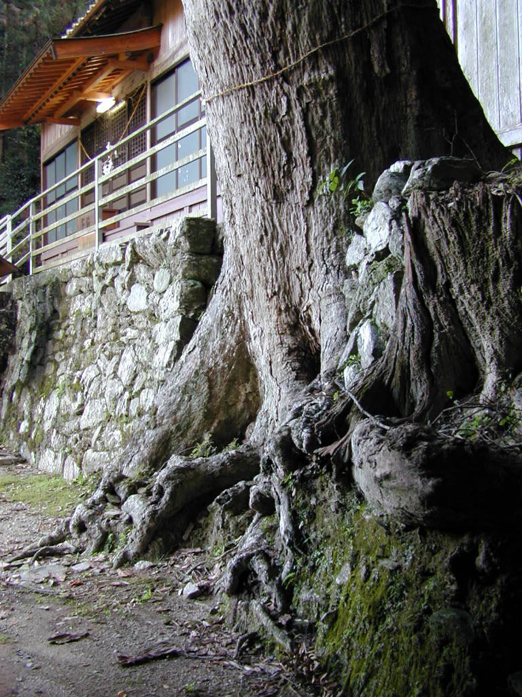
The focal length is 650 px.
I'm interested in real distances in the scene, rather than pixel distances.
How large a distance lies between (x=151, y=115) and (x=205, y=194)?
4196mm

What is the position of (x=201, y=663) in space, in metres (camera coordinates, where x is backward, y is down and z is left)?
(-3.25, 1.58, 0.30)

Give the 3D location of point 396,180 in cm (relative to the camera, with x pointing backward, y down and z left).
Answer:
(-385, -100, -81)

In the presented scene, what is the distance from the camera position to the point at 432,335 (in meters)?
3.25

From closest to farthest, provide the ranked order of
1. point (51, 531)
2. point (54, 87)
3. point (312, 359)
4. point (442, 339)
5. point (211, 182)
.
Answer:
point (442, 339) → point (312, 359) → point (51, 531) → point (211, 182) → point (54, 87)

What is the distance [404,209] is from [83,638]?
119 inches

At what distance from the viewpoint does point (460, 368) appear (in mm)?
3219

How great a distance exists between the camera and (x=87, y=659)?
3.38 m

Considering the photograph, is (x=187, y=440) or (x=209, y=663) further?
(x=187, y=440)

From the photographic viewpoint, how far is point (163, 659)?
334 cm

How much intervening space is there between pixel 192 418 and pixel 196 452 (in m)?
0.34

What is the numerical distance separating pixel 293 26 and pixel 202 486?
3.40 metres

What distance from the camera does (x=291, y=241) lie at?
4.81 m

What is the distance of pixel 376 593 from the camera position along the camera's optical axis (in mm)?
2820

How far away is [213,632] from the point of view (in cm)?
360

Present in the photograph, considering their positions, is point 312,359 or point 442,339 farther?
point 312,359

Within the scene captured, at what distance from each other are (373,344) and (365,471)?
3.38 ft

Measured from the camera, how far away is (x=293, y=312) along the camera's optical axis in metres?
4.98

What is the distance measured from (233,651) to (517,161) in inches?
133

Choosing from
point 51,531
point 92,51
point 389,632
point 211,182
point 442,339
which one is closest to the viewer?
point 389,632

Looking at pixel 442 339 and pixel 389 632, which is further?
pixel 442 339

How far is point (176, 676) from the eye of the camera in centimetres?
312

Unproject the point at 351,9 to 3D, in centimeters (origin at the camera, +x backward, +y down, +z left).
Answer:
(-440, -230, -61)
